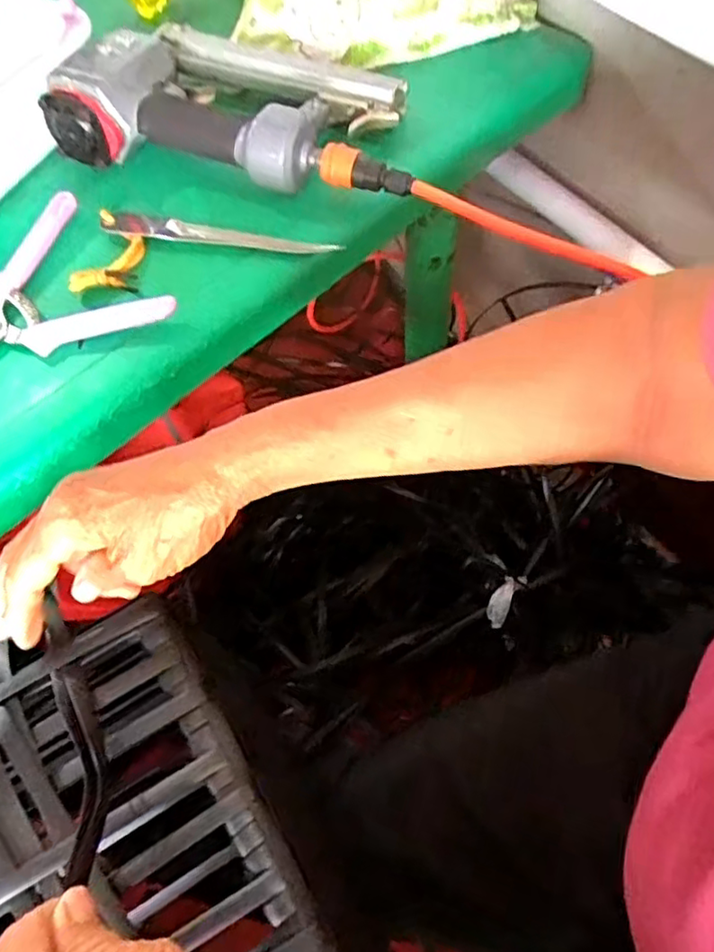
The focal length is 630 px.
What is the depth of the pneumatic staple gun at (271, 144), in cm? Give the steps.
Opposite edges: (50, 75), (398, 124)
Actual span ~ 26.3 cm
Apparent span = sqrt((398 - 50)**2 + (124 - 75)**2) = 351 px
Distance = focal length * actual span / apparent span = 630 * 26.3 / 351 = 47.2 cm
